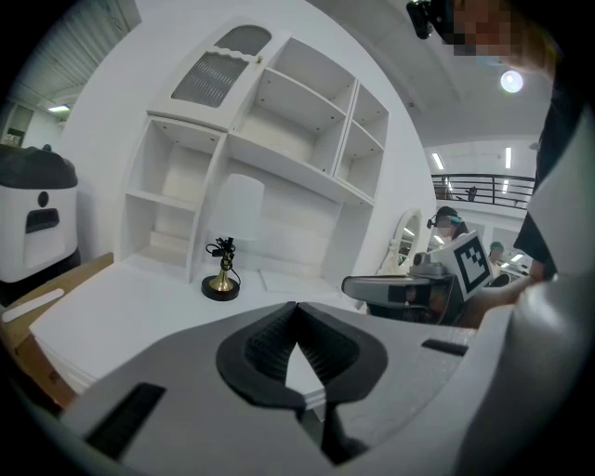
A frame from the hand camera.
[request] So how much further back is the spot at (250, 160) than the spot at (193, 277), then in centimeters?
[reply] 11.4
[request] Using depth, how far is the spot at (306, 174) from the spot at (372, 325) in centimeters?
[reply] 57.1
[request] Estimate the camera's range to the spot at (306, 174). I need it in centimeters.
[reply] 54.6
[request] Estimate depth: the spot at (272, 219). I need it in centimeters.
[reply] 71.7
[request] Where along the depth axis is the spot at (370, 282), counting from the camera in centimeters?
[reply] 15.1
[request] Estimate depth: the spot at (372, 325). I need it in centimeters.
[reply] 6.7
